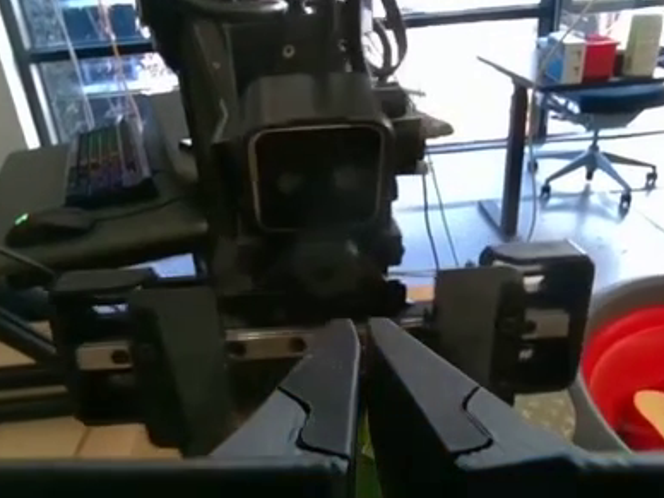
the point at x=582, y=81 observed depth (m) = 2.015
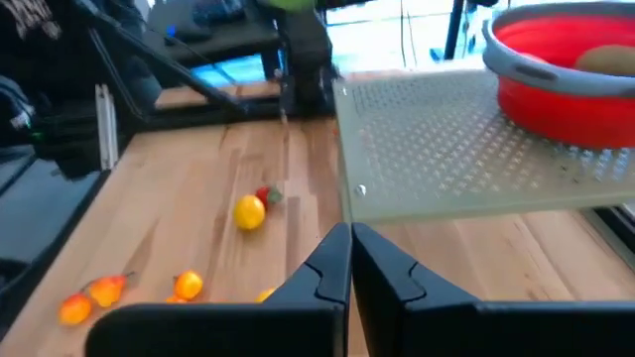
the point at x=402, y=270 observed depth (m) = 0.070
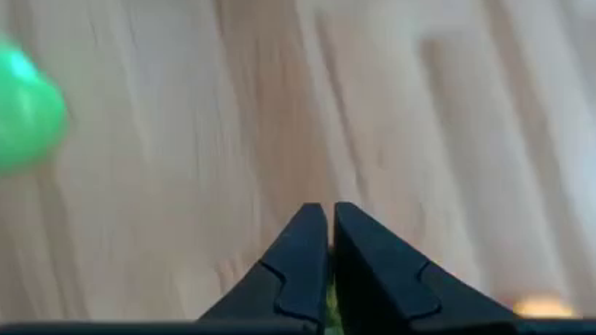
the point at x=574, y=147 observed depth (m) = 0.245
